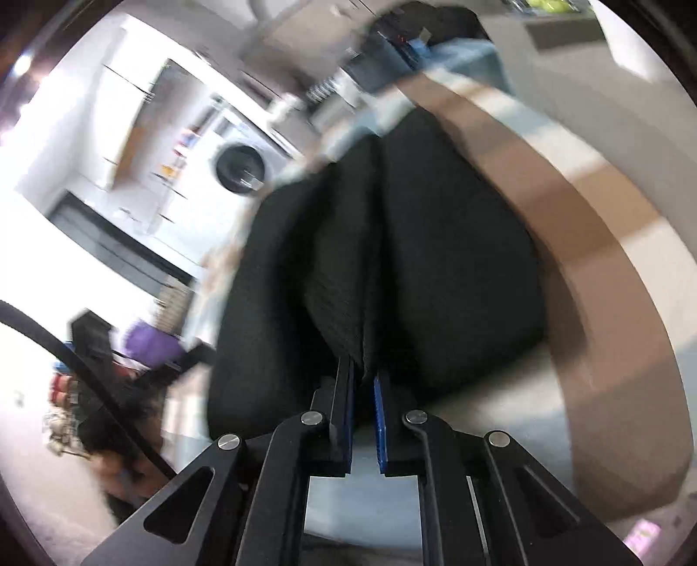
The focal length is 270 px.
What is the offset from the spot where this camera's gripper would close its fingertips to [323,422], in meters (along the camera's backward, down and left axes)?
(0.052, 0.002, 0.013)

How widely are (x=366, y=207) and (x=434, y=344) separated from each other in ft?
0.39

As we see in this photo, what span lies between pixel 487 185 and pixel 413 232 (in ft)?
0.21

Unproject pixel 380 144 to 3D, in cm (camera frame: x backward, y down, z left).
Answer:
(-27.1, -18.1, -2.3)

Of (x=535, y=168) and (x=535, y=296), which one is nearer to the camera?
(x=535, y=296)

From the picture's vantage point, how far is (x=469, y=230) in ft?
0.48

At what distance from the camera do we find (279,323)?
0.483ft

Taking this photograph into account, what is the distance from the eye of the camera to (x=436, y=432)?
0.07m

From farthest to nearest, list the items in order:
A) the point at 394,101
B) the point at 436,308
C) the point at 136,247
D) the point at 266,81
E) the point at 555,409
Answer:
the point at 136,247 → the point at 266,81 → the point at 394,101 → the point at 436,308 → the point at 555,409

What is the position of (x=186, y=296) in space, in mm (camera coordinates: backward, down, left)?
(-1489, -30, 1148)

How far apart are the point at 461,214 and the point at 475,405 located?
113 mm

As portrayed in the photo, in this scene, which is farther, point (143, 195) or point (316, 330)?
point (143, 195)

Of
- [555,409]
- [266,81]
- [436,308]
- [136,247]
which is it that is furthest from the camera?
[136,247]

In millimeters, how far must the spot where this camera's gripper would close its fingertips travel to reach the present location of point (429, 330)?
40

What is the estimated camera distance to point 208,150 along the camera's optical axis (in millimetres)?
1611

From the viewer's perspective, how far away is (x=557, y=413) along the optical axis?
0.09 metres

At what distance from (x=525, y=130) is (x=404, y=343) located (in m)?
0.21

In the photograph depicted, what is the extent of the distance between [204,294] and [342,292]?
51.3 cm

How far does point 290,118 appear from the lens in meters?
1.36

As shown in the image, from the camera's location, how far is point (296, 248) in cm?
17.7

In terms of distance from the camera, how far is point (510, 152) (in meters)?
0.17

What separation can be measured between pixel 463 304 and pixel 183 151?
254.1 cm

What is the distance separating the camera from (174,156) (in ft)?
6.44

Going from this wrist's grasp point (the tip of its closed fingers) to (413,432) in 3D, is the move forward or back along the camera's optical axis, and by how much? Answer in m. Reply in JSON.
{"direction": "back", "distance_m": 0.054}

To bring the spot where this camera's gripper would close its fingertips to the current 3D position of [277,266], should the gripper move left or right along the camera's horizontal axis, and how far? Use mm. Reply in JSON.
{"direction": "left", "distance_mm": 55}

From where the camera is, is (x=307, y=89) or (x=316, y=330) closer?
(x=316, y=330)

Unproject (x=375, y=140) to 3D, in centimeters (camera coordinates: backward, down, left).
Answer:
(-27.5, -19.0, -1.8)
